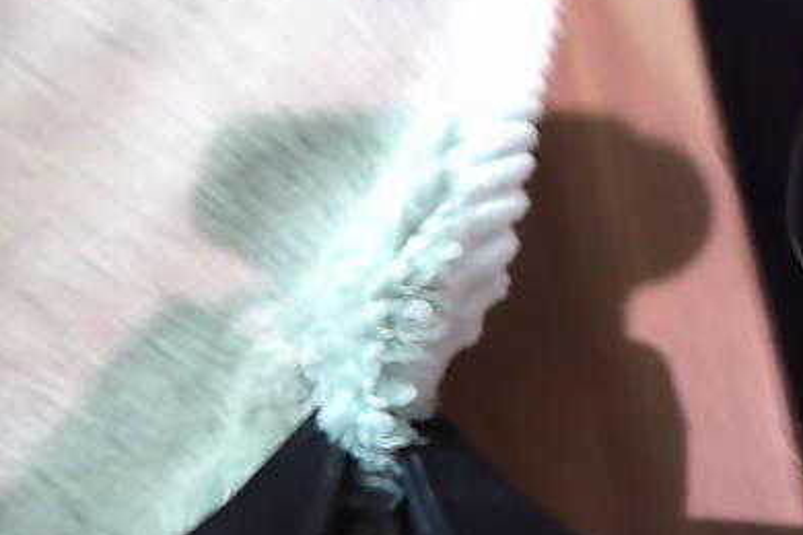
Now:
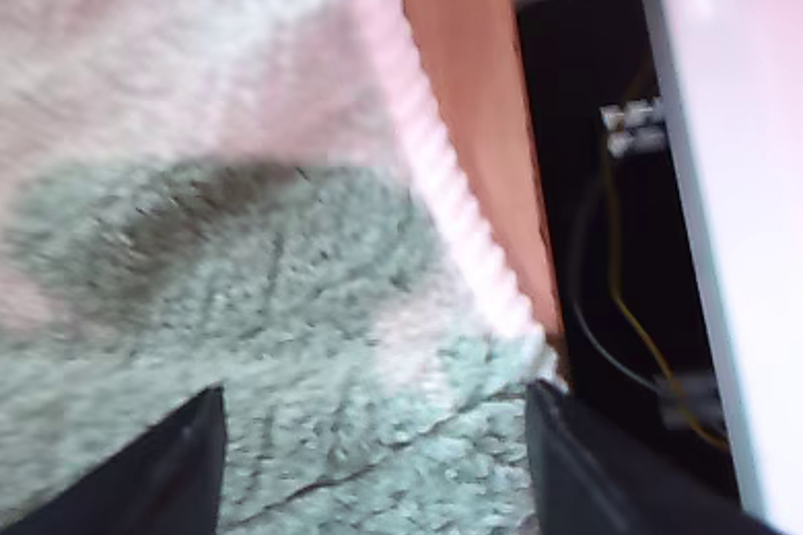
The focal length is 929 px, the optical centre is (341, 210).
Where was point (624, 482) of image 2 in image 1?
on the gripper
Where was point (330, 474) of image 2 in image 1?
hidden
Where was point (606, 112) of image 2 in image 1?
out of view
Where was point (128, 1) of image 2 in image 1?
out of view
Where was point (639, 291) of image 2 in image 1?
out of view
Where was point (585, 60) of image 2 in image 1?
out of view
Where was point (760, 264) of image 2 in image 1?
out of view
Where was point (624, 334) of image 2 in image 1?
out of view
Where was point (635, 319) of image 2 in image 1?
out of view
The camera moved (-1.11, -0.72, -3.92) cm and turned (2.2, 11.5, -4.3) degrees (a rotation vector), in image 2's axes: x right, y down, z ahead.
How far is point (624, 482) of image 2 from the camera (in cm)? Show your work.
In image 1: it moves with the camera, so can't triangulate
Depth ≈ 9.9 cm
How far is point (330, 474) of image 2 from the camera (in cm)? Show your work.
In image 1: hidden, so can't triangulate
Depth ≈ 18.5 cm
